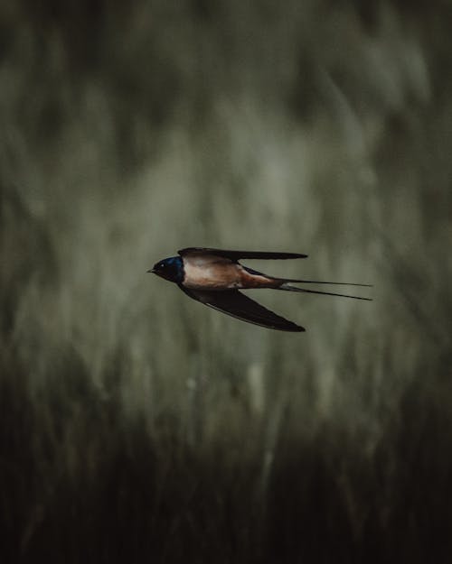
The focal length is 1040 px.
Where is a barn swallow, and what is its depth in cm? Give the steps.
Pixel: (230, 278)
Endpoints: (155, 265), (370, 300)
Size in the image = sqrt((370 - 155)^2 + (300 - 265)^2) = 218 px
Real size ≈ 17.5 cm
Depth = focal length * real size / size in the image = 1040 * 17.5 / 218 = 83.5 cm
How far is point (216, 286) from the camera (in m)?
0.833
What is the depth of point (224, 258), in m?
0.836
